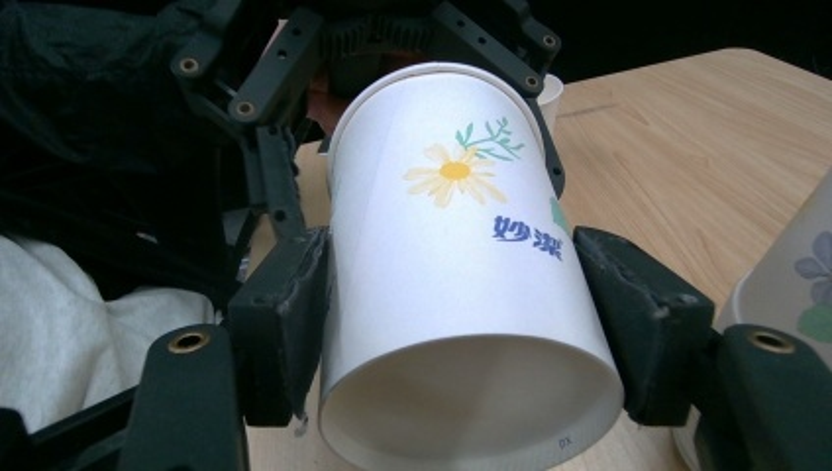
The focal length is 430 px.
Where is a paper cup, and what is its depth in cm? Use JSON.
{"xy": [471, 385], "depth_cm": 7.0}
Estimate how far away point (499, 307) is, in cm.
6.4
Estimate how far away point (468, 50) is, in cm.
15.4
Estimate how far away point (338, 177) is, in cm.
10.1
